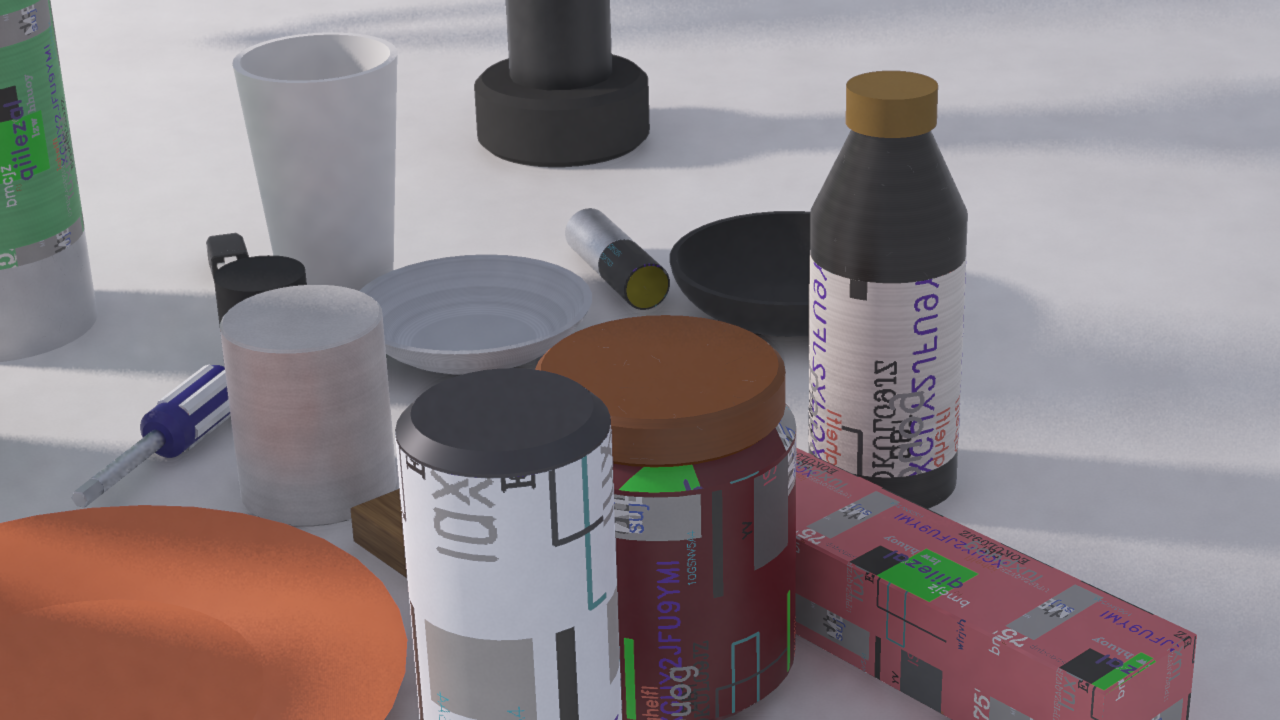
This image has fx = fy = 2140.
Can you tell how much farther the camera is from the spot at pixel column 325, row 276 than from the jar located at column 695, row 509? I need it in millimeters. Return JSON.
Answer: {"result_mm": 295}
Can you tell how much farther the camera is from the bowl located at column 477, row 311 than from the box located at column 972, row 614? I need it in millimeters. Return JSON.
Answer: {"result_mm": 277}
Find which of the spot at pixel column 679, row 317 and the screwdriver located at column 168, row 428 lies farther from the camera. Return JSON.
Answer: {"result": "screwdriver located at column 168, row 428"}
What distance is there between the screwdriver located at column 168, row 428 and the spot at pixel column 616, row 333? I need it in millimeters. Return JSON.
Answer: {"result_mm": 222}
